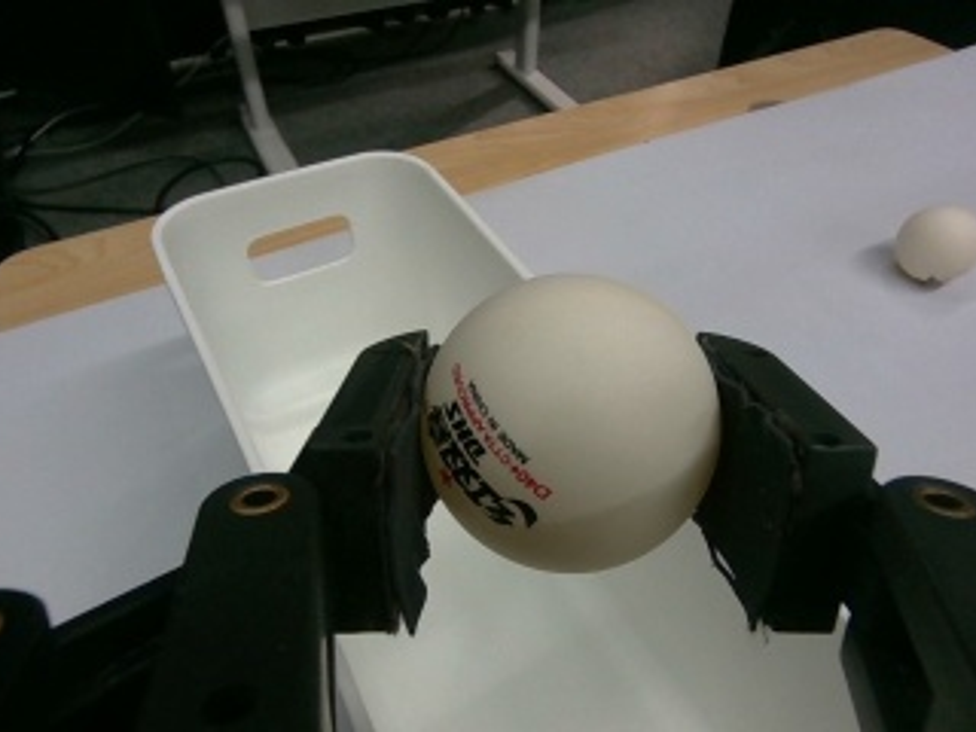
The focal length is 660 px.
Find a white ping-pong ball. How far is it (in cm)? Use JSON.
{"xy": [565, 419], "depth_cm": 8.0}
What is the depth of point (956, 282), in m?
0.354
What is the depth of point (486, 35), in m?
2.081
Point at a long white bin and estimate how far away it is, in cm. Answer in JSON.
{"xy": [312, 306], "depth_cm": 27.4}
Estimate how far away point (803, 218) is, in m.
0.391
